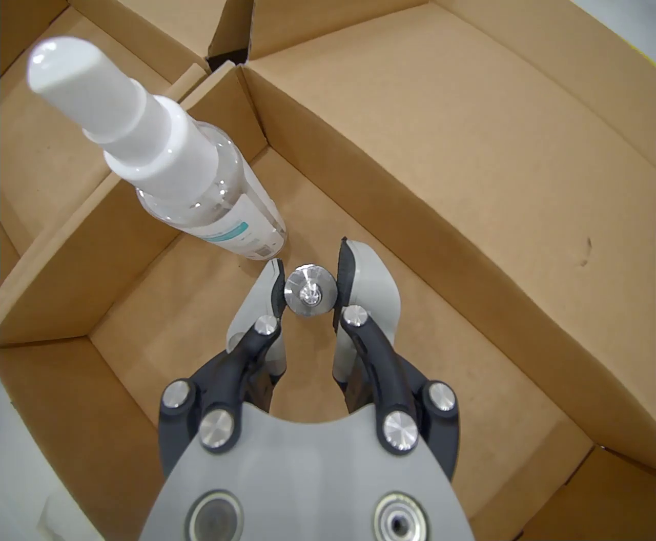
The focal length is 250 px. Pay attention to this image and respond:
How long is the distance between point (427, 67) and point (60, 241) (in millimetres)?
235

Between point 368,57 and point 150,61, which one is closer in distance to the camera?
point 368,57

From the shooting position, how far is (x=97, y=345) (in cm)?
17.9

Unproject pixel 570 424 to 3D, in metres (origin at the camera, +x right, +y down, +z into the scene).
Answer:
(0.167, 0.107, 0.142)

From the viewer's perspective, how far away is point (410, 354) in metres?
0.159

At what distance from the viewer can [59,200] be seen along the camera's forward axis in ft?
0.653

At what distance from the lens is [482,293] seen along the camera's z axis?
0.401 feet

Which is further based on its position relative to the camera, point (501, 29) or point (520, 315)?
point (501, 29)

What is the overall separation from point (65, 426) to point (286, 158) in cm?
21.2

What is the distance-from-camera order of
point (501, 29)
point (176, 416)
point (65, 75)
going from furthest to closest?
point (501, 29), point (176, 416), point (65, 75)

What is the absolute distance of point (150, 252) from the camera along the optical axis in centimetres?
17.6

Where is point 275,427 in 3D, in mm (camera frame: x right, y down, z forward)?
(-10, 40, 58)

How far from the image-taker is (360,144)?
0.360 ft

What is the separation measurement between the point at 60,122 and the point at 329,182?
0.267 metres

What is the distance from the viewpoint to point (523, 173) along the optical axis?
0.121m

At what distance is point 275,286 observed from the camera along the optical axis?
10.7 centimetres

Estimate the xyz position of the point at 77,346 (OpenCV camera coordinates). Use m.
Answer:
(-0.174, 0.061, 0.168)

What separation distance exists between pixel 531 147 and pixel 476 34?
132 mm

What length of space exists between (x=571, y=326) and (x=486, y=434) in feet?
0.329

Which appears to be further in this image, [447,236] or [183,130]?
[447,236]

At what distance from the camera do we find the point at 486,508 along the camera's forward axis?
141mm

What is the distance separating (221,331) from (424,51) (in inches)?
9.29

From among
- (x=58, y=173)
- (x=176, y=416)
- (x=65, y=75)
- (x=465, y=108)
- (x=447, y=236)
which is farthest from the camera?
(x=58, y=173)
